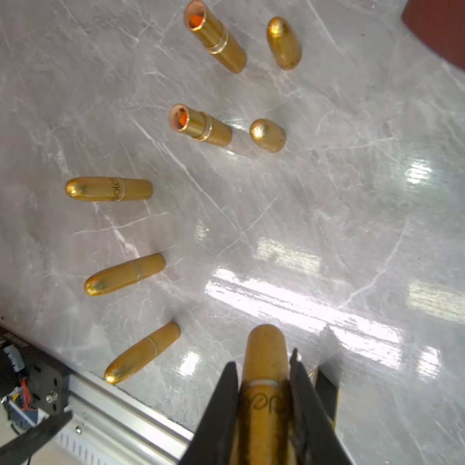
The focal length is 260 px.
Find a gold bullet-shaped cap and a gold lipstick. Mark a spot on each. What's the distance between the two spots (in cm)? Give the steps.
Gold bullet-shaped cap: pixel (142, 352), depth ≈ 21.9 cm
Gold lipstick: pixel (126, 273), depth ≈ 21.8 cm
Offset in the image plane ≈ 6.3 cm
Depth offset = 21.9 - 21.8 = 0.1 cm
Total distance = √(offset in the image plane² + depth offset²) = √(6.3² + 0.1²) = 6.3 cm
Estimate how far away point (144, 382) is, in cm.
28.7
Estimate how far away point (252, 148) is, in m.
0.215
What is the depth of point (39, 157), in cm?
30.4
